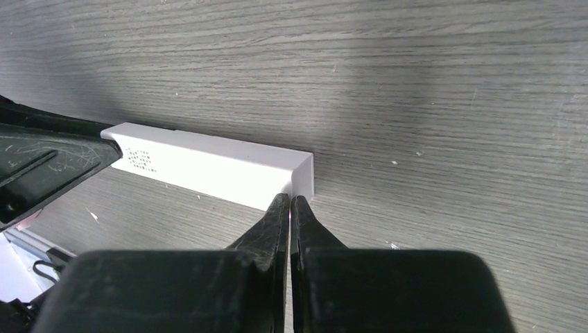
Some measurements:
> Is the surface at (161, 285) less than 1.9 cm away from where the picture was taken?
Nope.
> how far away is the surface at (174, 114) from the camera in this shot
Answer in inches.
7.8 in.
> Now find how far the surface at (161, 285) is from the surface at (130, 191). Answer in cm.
28.3 cm.
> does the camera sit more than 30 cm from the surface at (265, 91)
Nope.
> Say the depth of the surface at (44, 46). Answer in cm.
23.4 cm.
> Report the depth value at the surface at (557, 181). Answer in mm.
112 mm.
